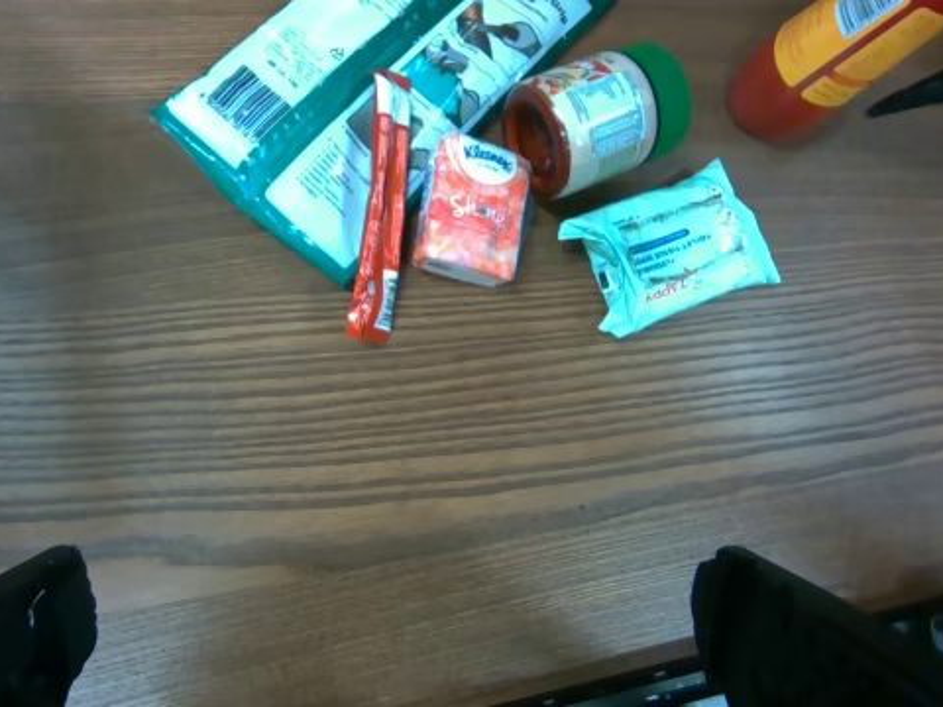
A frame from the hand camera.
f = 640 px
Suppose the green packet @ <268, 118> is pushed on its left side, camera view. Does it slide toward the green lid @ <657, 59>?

yes

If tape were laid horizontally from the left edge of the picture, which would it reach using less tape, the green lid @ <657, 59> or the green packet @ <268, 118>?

the green packet

